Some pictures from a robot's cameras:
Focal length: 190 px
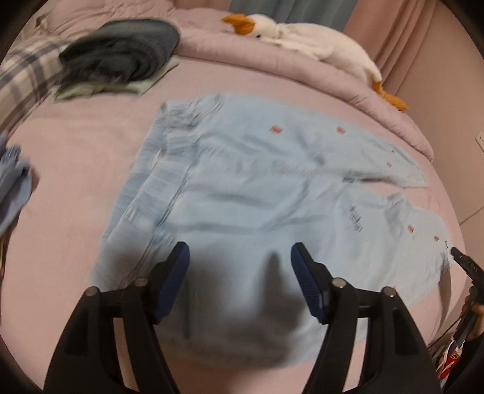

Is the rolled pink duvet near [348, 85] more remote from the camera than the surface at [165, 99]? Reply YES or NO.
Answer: YES.
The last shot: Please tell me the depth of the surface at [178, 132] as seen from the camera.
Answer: The camera is 185 millimeters from the surface at [178, 132].
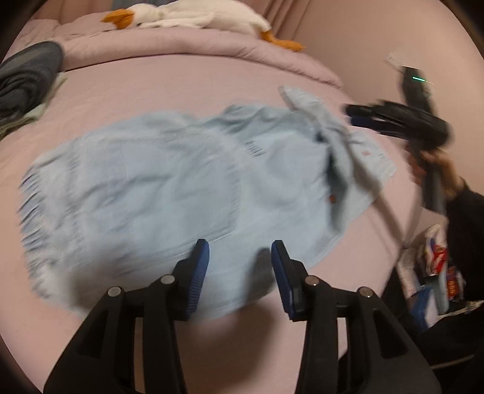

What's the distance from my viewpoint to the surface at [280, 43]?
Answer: Close to 644 millimeters.
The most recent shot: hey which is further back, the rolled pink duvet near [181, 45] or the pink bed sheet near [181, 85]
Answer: The rolled pink duvet is the more distant one.
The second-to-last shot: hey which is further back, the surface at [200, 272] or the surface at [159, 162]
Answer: The surface at [159, 162] is further away.
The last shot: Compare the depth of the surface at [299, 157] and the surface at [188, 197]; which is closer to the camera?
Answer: The surface at [188, 197], by the look of it.
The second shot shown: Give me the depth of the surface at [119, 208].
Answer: The depth is 114 millimeters.
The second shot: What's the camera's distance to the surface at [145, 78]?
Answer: It's about 249 millimeters away.
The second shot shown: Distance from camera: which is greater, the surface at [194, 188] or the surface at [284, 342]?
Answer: I'd go with the surface at [194, 188].
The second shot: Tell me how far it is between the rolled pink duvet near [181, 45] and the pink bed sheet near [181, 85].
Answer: Roughly 225 millimeters.
